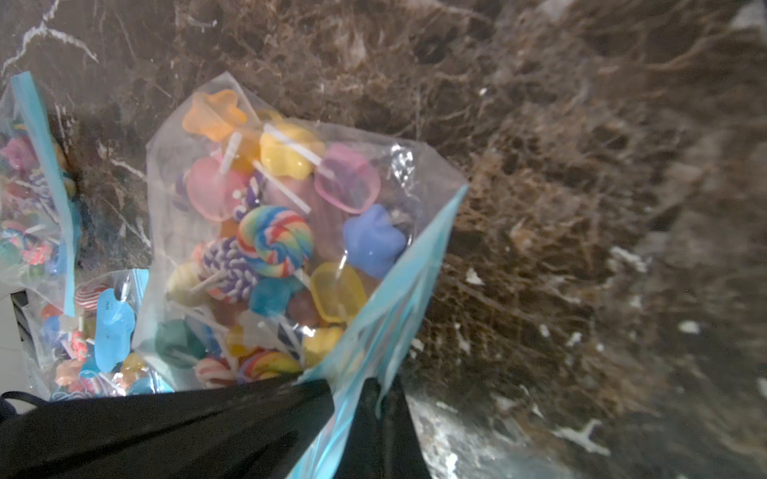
[request] the depth at the ziploc bag seen at (89, 365)?
[reply] 207 mm
[request] Sideways, where's the ziploc bag seen at (89, 365) compared to the fingertips?
[reply] left by 228 mm
